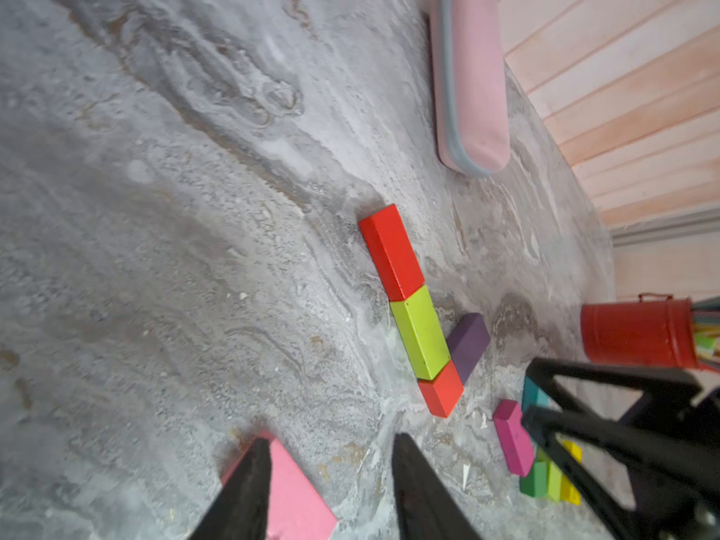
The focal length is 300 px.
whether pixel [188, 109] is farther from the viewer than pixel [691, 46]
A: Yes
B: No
B
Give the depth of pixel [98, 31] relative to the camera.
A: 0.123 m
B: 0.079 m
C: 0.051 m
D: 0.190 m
A
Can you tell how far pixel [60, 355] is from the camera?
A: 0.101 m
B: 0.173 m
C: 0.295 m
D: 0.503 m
A
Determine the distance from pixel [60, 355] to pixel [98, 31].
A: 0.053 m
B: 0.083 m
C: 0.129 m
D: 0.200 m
C
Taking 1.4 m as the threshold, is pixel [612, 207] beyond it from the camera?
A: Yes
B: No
B
